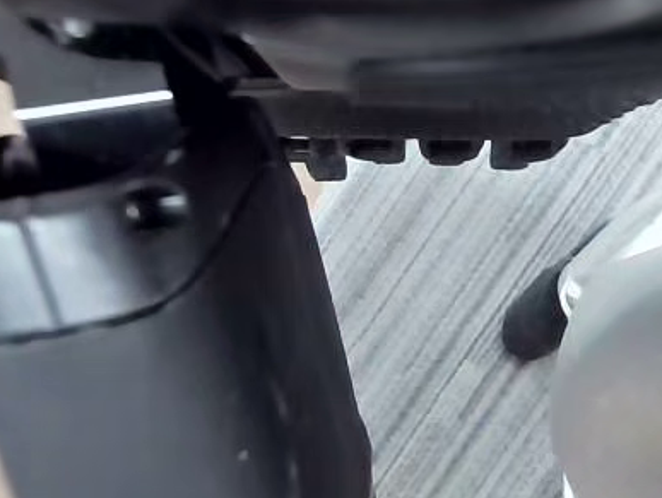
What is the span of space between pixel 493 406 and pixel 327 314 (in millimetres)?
531

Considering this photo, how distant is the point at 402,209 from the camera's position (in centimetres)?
63.7

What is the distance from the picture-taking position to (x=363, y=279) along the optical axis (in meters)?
0.637

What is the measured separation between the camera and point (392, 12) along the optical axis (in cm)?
5.1

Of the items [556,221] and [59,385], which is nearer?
[59,385]

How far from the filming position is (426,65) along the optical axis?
0.059 m

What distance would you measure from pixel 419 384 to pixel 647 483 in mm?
453

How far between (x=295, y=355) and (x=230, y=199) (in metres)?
0.022

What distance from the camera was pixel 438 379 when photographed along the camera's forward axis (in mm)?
580

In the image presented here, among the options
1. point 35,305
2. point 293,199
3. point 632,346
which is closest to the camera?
point 35,305

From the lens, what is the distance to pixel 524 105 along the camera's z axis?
0.221ft

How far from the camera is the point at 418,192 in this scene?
635 millimetres

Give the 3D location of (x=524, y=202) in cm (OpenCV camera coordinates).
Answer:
(22.5, -5.3, 58.7)

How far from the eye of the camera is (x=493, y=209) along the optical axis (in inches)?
23.52

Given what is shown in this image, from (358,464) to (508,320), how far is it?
1.683 ft

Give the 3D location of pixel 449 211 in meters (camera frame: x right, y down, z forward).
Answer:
(0.143, -0.045, 0.615)

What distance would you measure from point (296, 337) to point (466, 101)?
38 mm

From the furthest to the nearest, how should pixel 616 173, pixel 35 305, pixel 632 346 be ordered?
pixel 616 173, pixel 632 346, pixel 35 305

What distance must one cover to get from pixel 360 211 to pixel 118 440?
607 mm

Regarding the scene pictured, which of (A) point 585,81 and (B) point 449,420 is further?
(B) point 449,420

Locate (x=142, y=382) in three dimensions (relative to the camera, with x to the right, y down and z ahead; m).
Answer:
(-0.019, 0.014, 0.054)

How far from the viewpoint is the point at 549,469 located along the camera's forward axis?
52.0 cm

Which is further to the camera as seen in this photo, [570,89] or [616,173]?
[616,173]
